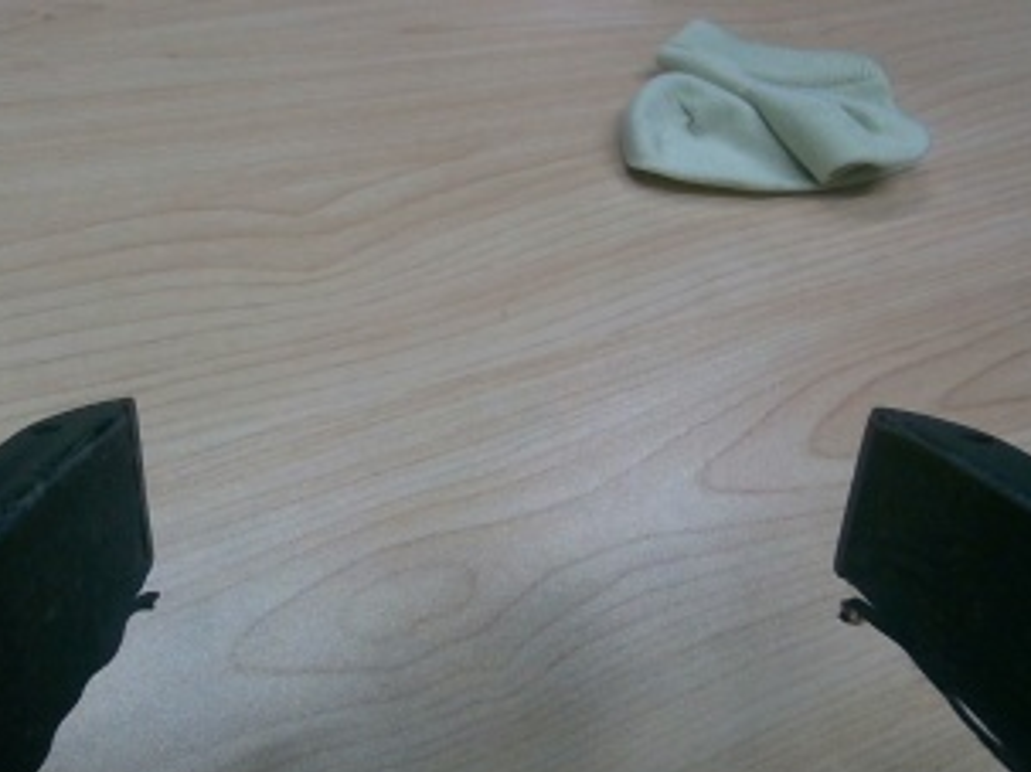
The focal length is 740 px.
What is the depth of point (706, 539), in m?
0.144
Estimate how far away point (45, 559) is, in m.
0.070
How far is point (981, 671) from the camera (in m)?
0.073
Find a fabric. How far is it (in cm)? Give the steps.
Location: (763, 117)
Endpoints: (644, 90), (924, 151)
Size in the image = √((924 − 644)² + (151 − 90)²) = 287 px
Physical size ≈ 8.4 cm
Distance from the camera = focal length × physical size ÷ size in the image = 740 × 8.4 ÷ 287 = 21.7 cm
